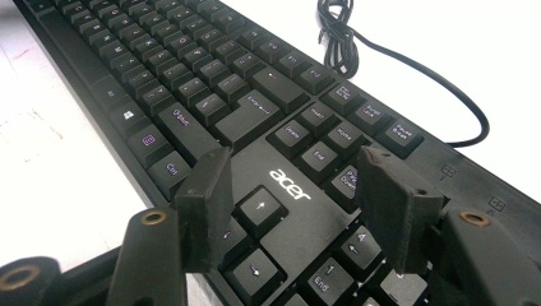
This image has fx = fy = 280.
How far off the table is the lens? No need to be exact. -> 5 in
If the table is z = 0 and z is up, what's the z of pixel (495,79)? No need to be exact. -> 0 in
